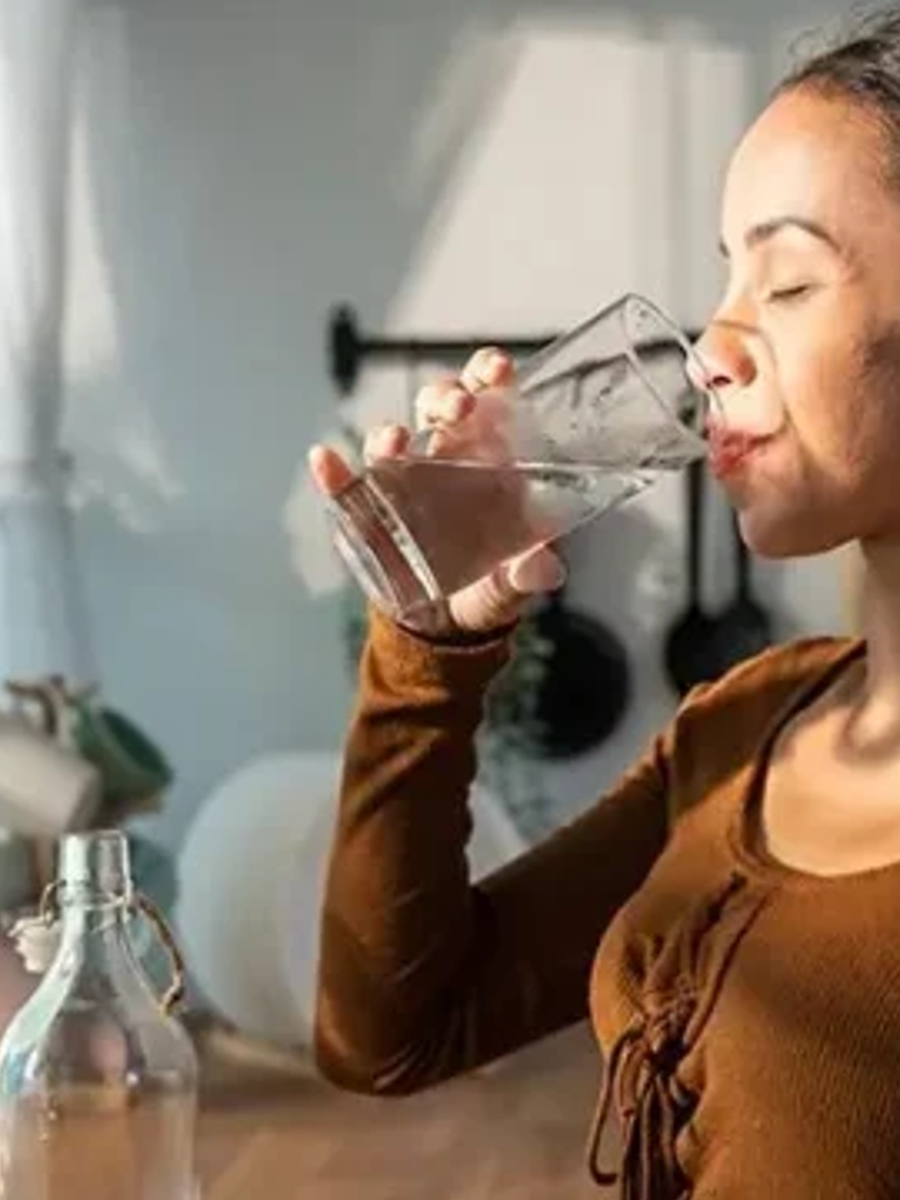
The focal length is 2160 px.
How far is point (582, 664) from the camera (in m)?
2.498
